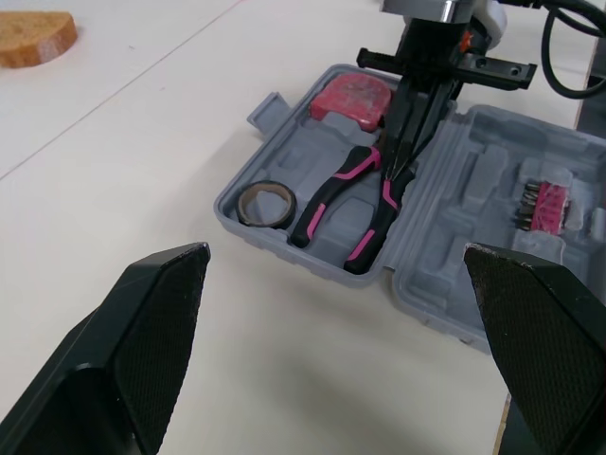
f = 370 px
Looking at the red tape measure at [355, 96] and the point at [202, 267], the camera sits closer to the point at [202, 267].
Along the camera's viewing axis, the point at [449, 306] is 22 centimeters out.
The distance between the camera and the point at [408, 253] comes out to 23 centimeters.
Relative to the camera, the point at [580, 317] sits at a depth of 6 centimeters.
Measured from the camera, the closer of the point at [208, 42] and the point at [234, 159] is the point at [234, 159].
